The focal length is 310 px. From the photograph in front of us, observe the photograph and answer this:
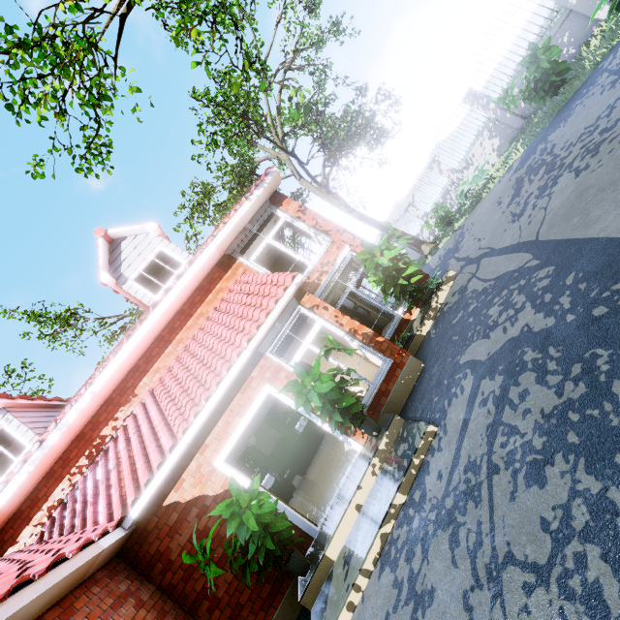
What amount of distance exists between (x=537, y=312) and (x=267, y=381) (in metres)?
4.65

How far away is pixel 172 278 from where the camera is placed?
30.1 ft

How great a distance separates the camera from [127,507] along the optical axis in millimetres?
5445

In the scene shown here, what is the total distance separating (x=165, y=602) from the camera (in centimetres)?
505

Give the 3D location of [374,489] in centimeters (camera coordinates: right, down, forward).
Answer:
(98, 274, 473)

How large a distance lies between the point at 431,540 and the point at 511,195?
26.3 ft

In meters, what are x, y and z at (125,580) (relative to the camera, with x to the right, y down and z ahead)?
(-2.95, 4.33, 4.96)

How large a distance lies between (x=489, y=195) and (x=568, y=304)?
9254 mm

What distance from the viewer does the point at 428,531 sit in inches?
124

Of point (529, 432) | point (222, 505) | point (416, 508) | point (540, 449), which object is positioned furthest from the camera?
point (222, 505)

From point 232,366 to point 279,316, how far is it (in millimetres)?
1449

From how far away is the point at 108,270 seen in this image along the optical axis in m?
9.16

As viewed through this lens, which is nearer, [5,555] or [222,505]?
[222,505]

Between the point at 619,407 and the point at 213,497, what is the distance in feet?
19.4

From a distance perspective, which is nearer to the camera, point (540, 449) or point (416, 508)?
point (540, 449)

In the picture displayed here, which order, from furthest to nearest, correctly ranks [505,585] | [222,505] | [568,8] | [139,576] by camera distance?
[568,8]
[139,576]
[222,505]
[505,585]

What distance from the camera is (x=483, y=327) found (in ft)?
15.6

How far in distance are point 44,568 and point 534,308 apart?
662cm

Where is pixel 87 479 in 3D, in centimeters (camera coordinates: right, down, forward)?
(-529, 402, 738)

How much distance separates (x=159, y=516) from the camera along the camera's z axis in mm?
5520

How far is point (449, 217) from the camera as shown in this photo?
45.4 feet

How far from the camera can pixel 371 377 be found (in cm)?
848

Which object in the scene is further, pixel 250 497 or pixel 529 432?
pixel 250 497
